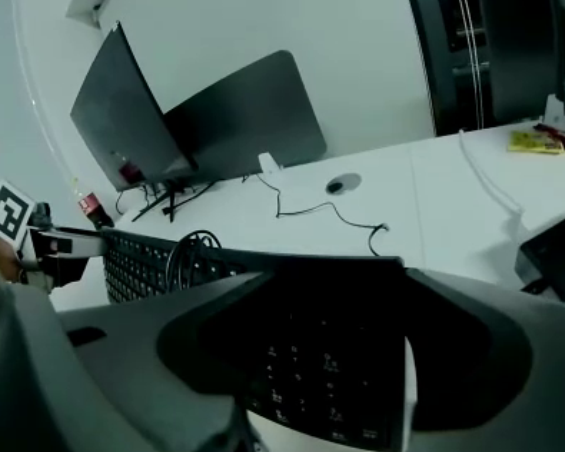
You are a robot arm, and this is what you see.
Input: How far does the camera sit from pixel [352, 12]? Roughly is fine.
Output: 35 cm
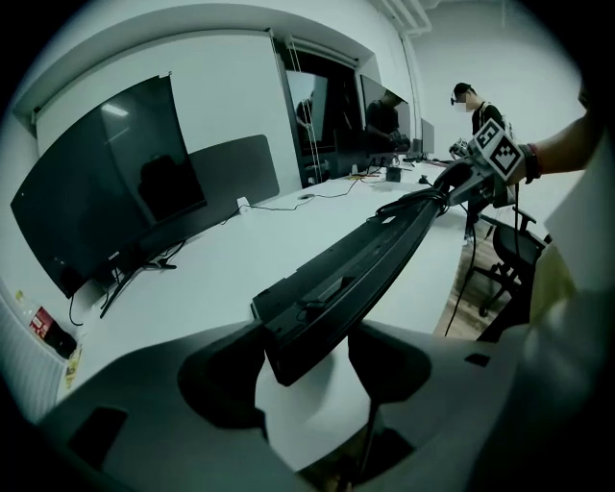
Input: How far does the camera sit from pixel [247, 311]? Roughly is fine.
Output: 17 cm
